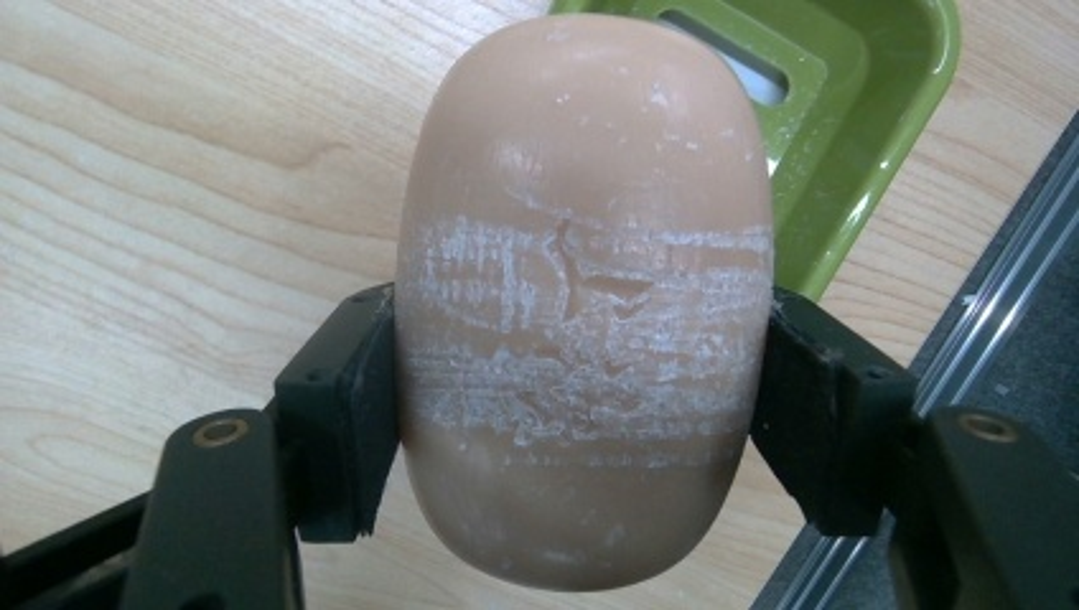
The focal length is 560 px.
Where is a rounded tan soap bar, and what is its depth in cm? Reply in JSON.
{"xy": [581, 306], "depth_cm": 7.0}
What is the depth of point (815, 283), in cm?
13.6
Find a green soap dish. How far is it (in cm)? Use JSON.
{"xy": [851, 59], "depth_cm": 14.4}
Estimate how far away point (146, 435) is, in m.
0.179
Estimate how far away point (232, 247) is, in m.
0.161
